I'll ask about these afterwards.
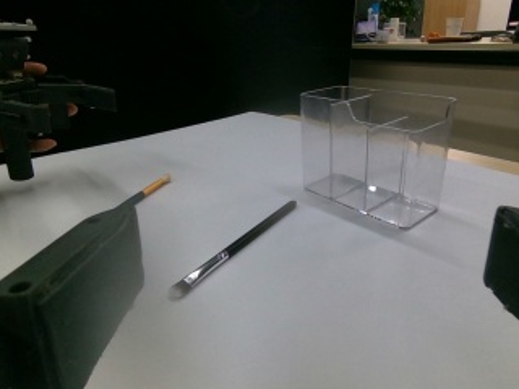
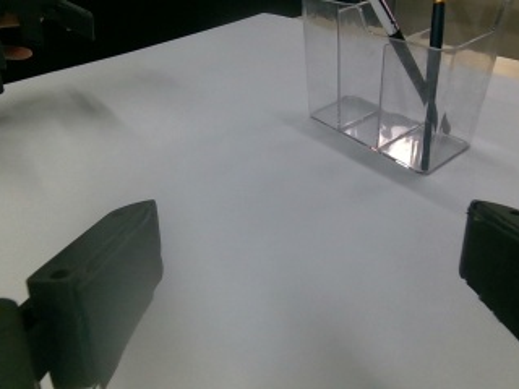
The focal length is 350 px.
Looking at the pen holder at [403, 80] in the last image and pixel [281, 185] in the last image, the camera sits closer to the pen holder at [403, 80] in the last image.
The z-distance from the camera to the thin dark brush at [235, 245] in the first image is 279 millimetres.
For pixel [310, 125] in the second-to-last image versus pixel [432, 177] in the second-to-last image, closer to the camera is pixel [432, 177] in the second-to-last image.
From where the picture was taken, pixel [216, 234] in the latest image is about 220 millimetres away.
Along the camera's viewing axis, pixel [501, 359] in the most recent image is 139 millimetres out.
